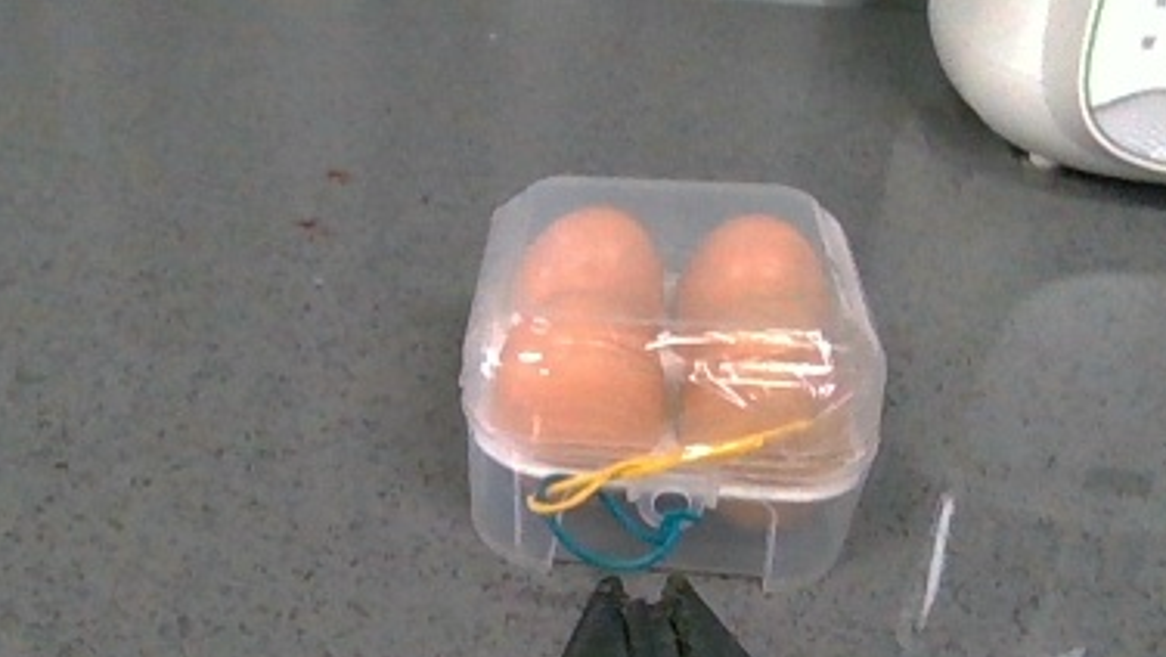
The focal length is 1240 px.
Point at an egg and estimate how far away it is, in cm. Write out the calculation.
Location: (593, 252)
Edge pixels: (525, 255), (661, 266)
Span in the image = √((661 - 525)² + (266 - 255)²) = 136 px
Real span ≈ 3.6 cm
Distance from the camera = focal length · real span / span in the image = 1240 · 3.6 / 136 = 32.8 cm
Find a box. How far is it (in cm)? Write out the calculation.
Location: (677, 367)
Edge pixels: (466, 362), (881, 395)
Span in the image = √((881 - 466)² + (395 - 362)²) = 416 px
Real span ≈ 9.9 cm
Distance from the camera = focal length · real span / span in the image = 1240 · 9.9 / 416 = 29.5 cm
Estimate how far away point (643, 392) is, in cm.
28.9
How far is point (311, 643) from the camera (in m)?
0.283
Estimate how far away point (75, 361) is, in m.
0.378
